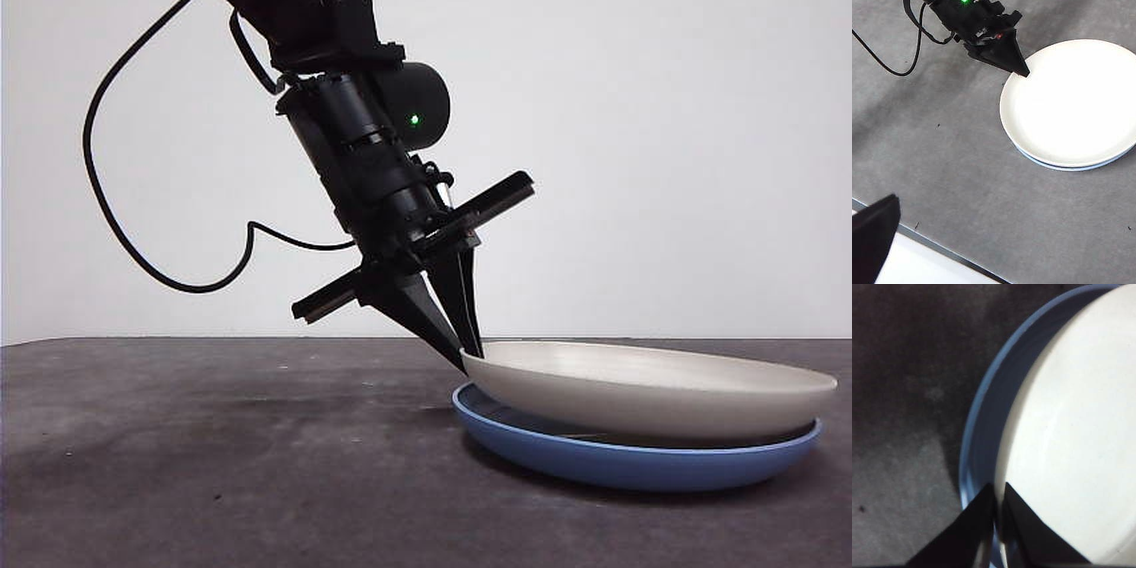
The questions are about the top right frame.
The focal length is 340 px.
- How far does the arm still need to advance before the fingertips are even with the white plate at (x=1080, y=101) (mm)? Digits only.
= 363
- Please estimate the fingertips' distance from the blue plate at (x=1059, y=167). Measure in mm. Digits only.
= 312
- Is the gripper more to the left than the white plate at (x=1080, y=101) is? Reply YES or NO.
= YES
